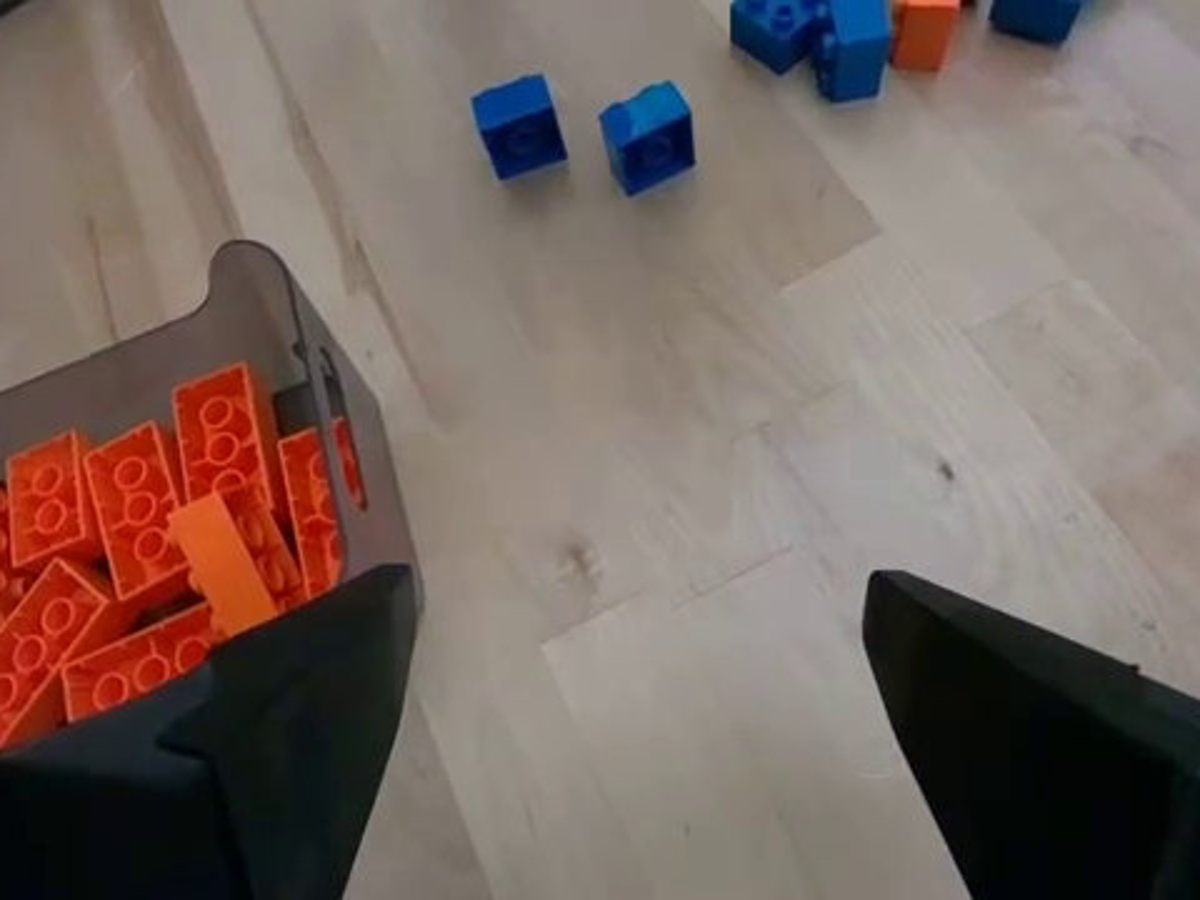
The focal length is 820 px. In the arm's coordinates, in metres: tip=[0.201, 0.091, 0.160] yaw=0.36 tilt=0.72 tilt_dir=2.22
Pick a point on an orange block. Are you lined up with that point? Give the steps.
Orange block: at (51, 503)
Spot straight below the gripper: (739, 675)
Offset right in the picture ≈ -0.253 m
Offset up in the picture ≈ 0.065 m
Picture right, in the arm's axes = (cos(yaw), sin(yaw)) = (cos(0.36), sin(0.36)) = (0.936, 0.352)
Picture up, in the arm's axes = (-sin(yaw), cos(yaw)) = (-0.352, 0.936)
Move = offset right * picture right + offset up * picture up = -0.253 * (0.936, 0.352) + 0.065 * (-0.352, 0.936) = (-0.260, -0.028) m
Goal = tip + move = (0.201, 0.091) + (-0.260, -0.028) = (-0.059, 0.063) m
Distance to move = sqrt((-0.260)^2 + (-0.028)^2) = 0.262 m
Lined up (within 0.02 m)? 0.262 >= 0.02, so no
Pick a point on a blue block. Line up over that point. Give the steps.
Blue block: at (516, 123)
Spot straight below the gripper: (739, 675)
Offset right in the picture ≈ -0.075 m
Offset up in the picture ≈ 0.218 m
Picture right, in the arm's axes = (cos(yaw), sin(yaw)) = (cos(0.36), sin(0.36)) = (0.936, 0.352)
Picture up, in the arm's axes = (-sin(yaw), cos(yaw)) = (-0.352, 0.936)
Move = offset right * picture right + offset up * picture up = -0.075 * (0.936, 0.352) + 0.218 * (-0.352, 0.936) = (-0.147, 0.178) m
Goal = tip + move = (0.201, 0.091) + (-0.147, 0.178) = (0.054, 0.269) m
Distance to move = sqrt((-0.147)^2 + 0.178^2) = 0.231 m
Lined up to begin with (within 0.02 m)? 0.231 >= 0.02, so no
